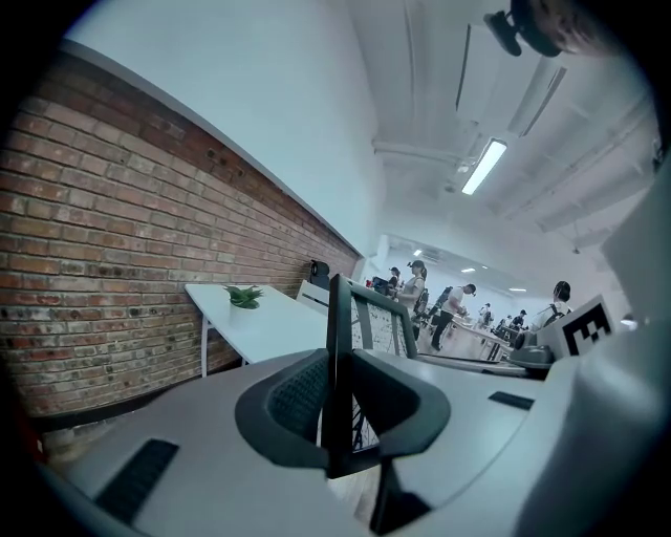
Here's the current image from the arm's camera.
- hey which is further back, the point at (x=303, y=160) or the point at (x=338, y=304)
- the point at (x=303, y=160)
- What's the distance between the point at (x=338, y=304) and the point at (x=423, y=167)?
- roughly 3.07 m
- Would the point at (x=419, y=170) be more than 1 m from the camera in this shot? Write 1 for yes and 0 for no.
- 1
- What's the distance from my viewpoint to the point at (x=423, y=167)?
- roughly 2.19 m
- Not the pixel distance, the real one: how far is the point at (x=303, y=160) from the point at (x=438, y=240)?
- roughly 3.11 m
